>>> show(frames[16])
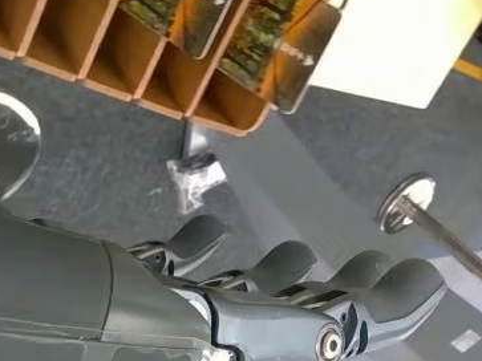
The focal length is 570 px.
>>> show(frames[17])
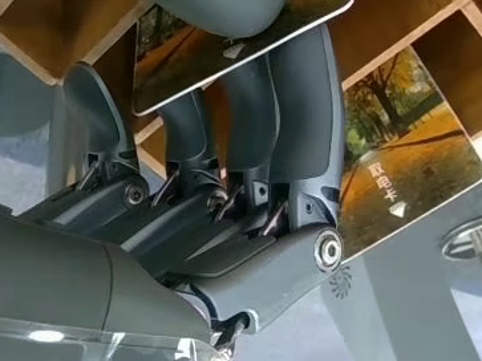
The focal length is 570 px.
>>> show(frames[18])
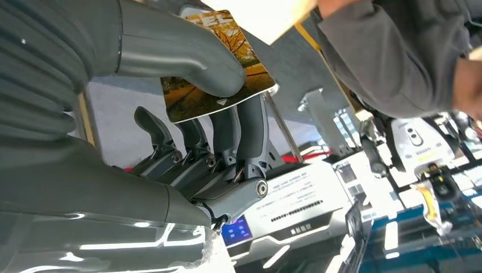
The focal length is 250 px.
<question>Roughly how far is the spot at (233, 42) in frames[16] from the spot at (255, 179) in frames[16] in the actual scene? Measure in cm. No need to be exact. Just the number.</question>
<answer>115</answer>
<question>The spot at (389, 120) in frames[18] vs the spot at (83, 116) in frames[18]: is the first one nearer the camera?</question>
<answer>no</answer>
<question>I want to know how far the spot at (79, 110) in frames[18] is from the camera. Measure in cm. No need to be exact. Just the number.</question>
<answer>77</answer>
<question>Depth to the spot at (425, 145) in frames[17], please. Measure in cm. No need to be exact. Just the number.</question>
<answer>16</answer>
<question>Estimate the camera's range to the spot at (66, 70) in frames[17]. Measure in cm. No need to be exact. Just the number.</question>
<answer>16</answer>
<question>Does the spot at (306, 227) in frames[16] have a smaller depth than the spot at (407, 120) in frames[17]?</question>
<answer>no</answer>
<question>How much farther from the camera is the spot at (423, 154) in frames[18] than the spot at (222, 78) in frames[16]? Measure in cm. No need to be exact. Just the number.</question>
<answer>129</answer>
